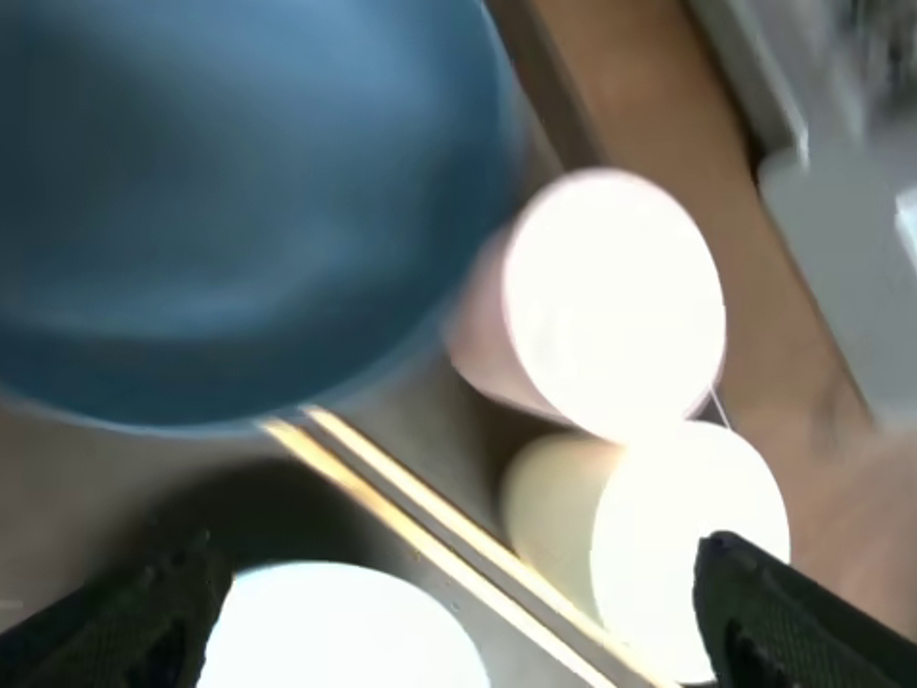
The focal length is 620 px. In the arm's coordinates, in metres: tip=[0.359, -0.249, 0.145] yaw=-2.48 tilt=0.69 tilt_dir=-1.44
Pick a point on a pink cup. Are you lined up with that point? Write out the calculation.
Pink cup: at (589, 331)
Where the gripper would land, going straight down: (299, 478)
Error right in the image ~ 0.066 m
Error up in the image ~ 0.047 m
Image right, in the arm's axes = (cos(yaw), sin(yaw)) = (cos(-2.48), sin(-2.48)) = (-0.789, -0.614)
Image up, in the arm's axes = (-sin(yaw), cos(yaw)) = (0.614, -0.789)
Move = error right * image right + error up * image up = 0.066 * (-0.789, -0.614) + 0.047 * (0.614, -0.789) = (-0.023, -0.078) m
New position = tip + move = (0.359, -0.249) + (-0.023, -0.078) = (0.336, -0.327) m
Distance to move = sqrt((-0.023)**2 + (-0.078)**2) = 0.081 m
Lined up (within 0.02 m)? 0.081 >= 0.02, so no
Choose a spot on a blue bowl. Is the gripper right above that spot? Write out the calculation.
Blue bowl: at (176, 199)
Where the gripper would land, going straight down: (299, 478)
Error right in the image ~ -0.048 m
Error up in the image ~ 0.099 m
Image right, in the arm's axes = (cos(yaw), sin(yaw)) = (cos(-2.48), sin(-2.48)) = (-0.789, -0.614)
Image up, in the arm's axes = (-sin(yaw), cos(yaw)) = (0.614, -0.789)
Move = error right * image right + error up * image up = -0.048 * (-0.789, -0.614) + 0.099 * (0.614, -0.789) = (0.099, -0.049) m
New position = tip + move = (0.359, -0.249) + (0.099, -0.049) = (0.458, -0.298) m
Distance to move = sqrt(0.099**2 + (-0.049)**2) = 0.110 m
Lined up (within 0.02 m)? 0.110 >= 0.02, so no
